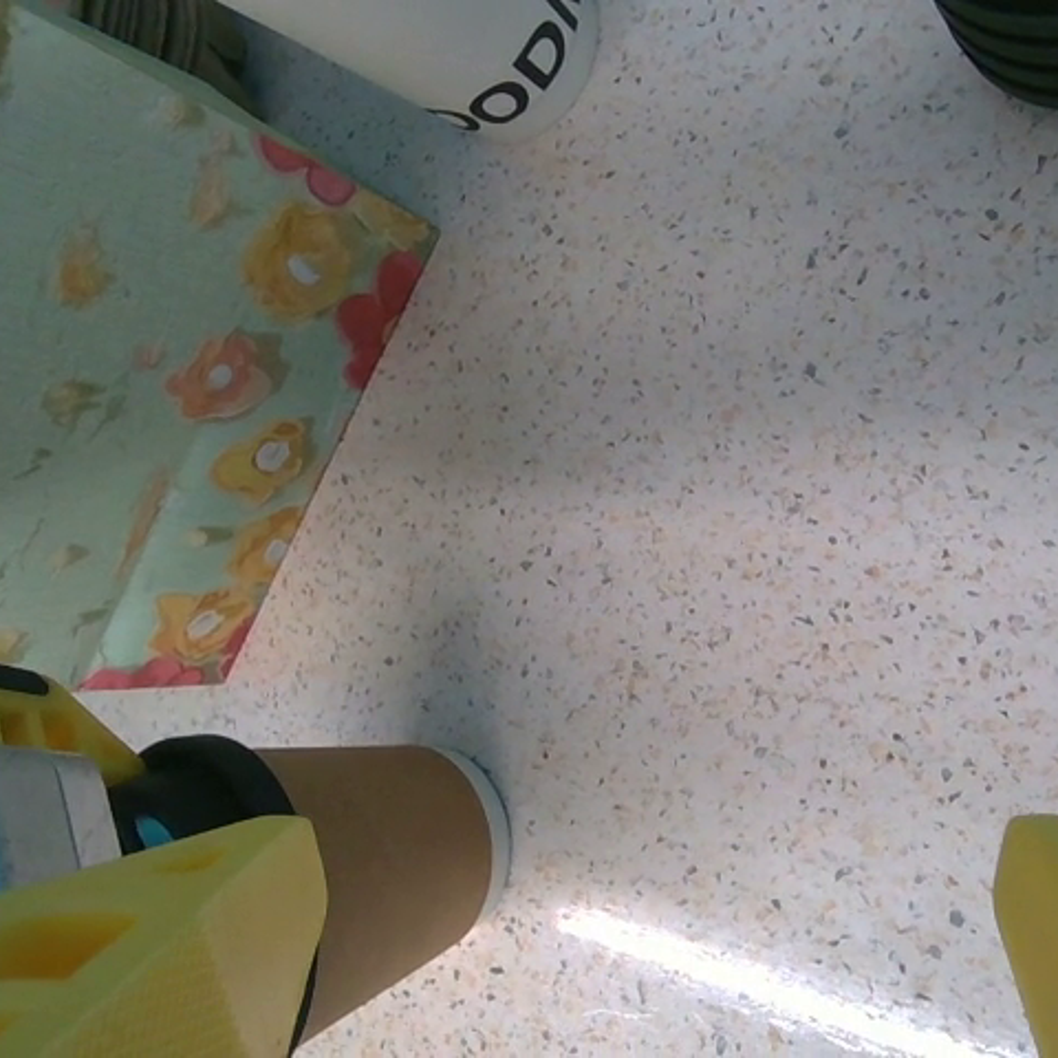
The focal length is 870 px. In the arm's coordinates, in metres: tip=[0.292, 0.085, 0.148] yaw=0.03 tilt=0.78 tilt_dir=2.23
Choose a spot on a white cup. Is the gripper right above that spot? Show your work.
White cup: at (501, 67)
Spot straight below the gripper: (941, 743)
Offset right in the picture ~ -0.110 m
Offset up in the picture ~ 0.201 m
Picture right, in the arm's axes = (cos(yaw), sin(yaw)) = (cos(0.03), sin(0.03)) = (1.000, 0.030)
Picture up, in the arm's axes = (-sin(yaw), cos(yaw)) = (-0.030, 1.000)
Move = offset right * picture right + offset up * picture up = -0.110 * (1.000, 0.030) + 0.201 * (-0.030, 1.000) = (-0.116, 0.198) m
Goal = tip + move = (0.292, 0.085) + (-0.116, 0.198) = (0.176, 0.283) m
Length of the move = sqrt((-0.116)**2 + 0.198**2) = 0.229 m
Lined up (within 0.02 m)? 0.229 >= 0.02, so no
